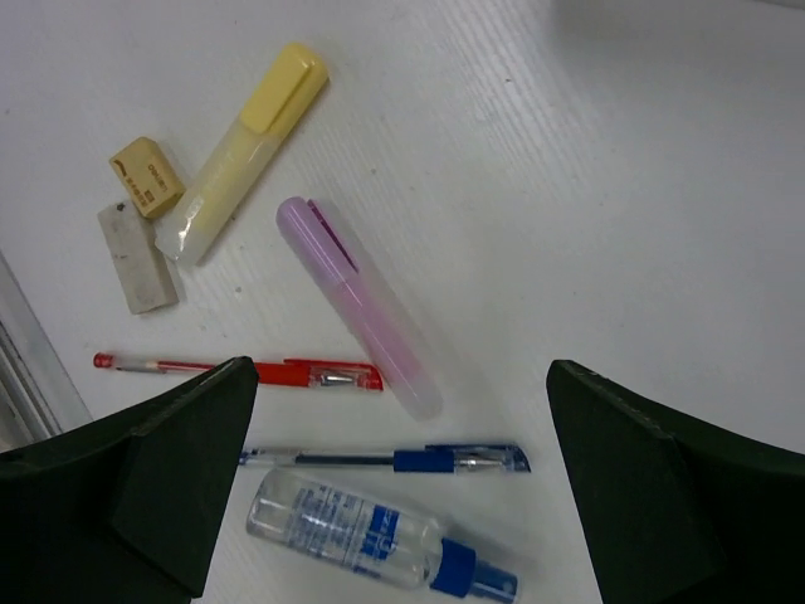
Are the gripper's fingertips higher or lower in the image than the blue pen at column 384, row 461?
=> higher
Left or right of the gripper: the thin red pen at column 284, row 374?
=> left
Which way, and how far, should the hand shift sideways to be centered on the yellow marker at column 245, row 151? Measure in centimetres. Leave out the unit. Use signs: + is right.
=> -7.2
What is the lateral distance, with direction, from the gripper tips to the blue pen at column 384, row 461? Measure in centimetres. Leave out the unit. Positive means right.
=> -0.7
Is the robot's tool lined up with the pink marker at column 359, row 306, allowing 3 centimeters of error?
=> no
